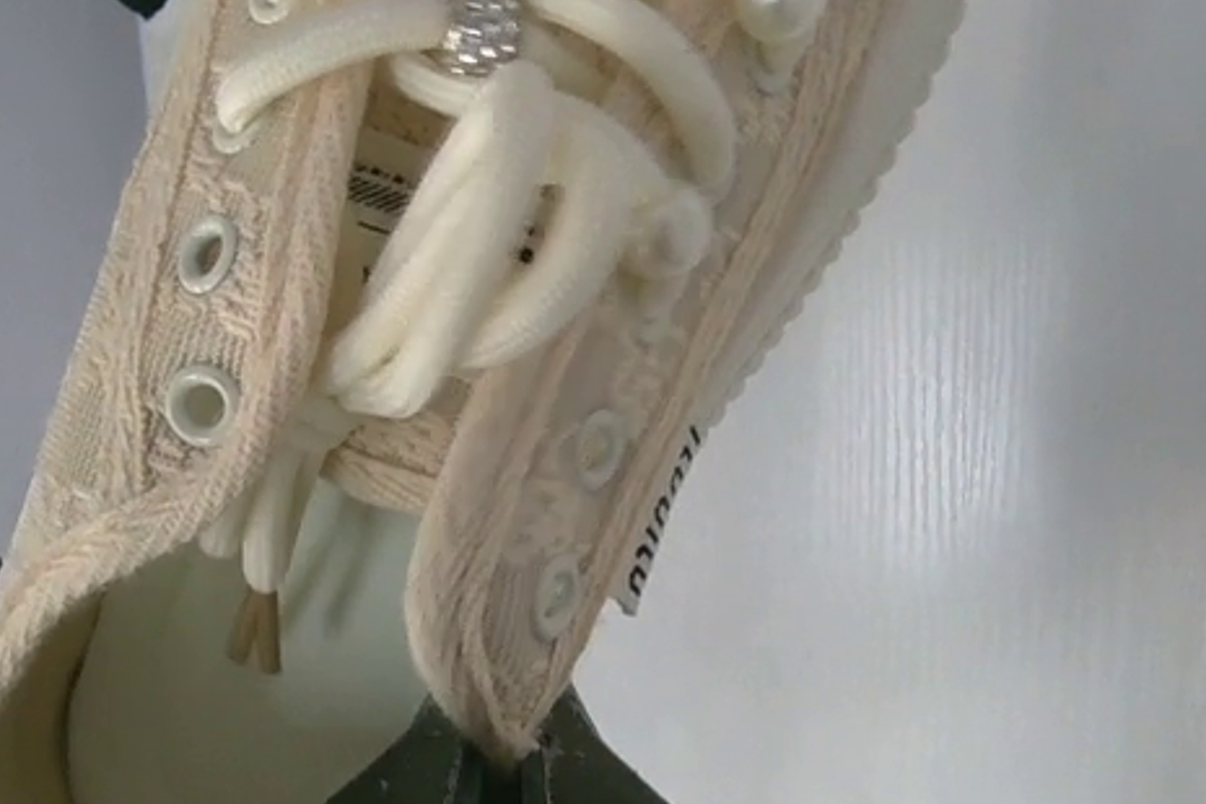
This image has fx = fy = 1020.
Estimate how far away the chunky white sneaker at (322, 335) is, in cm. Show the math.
Physical span: about 6.7 cm
Edge pixels: (106, 264), (685, 455)
Span in pixels = sqrt((685 - 106)^2 + (455 - 264)^2) = 610 px
Distance from the camera = focal length * physical span / span in pixels = 1020 * 6.7 / 610 = 11.2 cm
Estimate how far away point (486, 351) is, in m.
0.101
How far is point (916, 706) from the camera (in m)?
0.318
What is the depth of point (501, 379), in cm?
10.3
